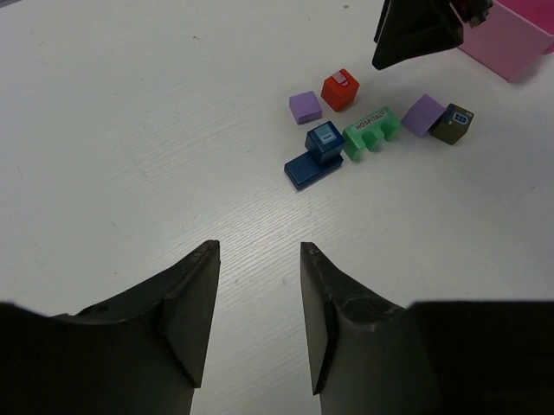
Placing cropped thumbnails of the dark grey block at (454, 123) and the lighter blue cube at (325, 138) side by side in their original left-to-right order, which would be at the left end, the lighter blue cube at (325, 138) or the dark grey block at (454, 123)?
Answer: the lighter blue cube
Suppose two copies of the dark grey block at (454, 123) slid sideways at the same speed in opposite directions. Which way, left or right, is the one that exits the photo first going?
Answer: right
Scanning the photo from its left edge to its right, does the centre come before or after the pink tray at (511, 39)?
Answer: before
